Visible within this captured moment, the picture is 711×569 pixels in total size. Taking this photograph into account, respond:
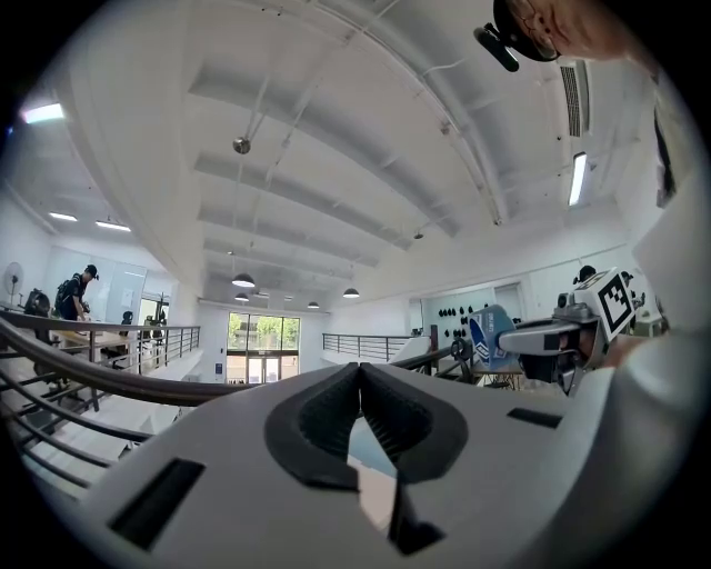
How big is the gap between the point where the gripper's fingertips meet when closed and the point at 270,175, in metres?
3.347

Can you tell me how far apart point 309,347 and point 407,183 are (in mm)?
6622

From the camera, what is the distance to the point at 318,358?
22.076 feet

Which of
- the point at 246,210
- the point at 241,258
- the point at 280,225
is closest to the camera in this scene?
the point at 246,210

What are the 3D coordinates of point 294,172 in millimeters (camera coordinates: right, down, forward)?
(-1083, -1945, 2553)

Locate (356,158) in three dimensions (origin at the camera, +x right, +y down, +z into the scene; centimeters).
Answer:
(-0.5, -180.3, 209.9)

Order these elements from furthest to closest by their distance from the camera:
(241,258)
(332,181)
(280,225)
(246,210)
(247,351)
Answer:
1. (247,351)
2. (241,258)
3. (280,225)
4. (246,210)
5. (332,181)

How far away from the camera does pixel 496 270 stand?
3237mm

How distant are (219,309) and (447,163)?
8438mm

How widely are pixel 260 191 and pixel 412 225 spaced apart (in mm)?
3549

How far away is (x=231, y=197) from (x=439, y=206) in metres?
4.431

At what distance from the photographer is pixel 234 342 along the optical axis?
19.185 feet

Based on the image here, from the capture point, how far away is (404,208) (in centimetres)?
347.8

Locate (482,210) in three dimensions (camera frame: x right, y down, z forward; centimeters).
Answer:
(282.4, -162.0, 306.3)

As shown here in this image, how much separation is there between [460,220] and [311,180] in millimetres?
3465

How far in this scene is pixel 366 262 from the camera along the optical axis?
230.51 inches

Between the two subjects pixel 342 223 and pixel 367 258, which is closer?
pixel 342 223

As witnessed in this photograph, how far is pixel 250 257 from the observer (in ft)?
15.360

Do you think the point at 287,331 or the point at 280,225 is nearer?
the point at 280,225

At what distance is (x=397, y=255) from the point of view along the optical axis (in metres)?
5.485

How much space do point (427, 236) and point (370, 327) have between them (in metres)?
3.584

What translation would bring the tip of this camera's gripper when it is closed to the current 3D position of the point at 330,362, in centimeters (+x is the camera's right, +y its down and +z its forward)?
(-112.5, 340.5, 667.7)

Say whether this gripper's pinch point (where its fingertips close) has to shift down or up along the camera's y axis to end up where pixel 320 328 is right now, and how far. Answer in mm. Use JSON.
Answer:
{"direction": "down", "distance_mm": 1898}

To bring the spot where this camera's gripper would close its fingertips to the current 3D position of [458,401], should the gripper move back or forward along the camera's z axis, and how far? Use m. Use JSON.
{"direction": "back", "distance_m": 0.057}

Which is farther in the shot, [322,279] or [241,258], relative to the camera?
[322,279]

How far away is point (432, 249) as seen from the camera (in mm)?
4582

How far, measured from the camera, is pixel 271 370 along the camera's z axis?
647.9 cm
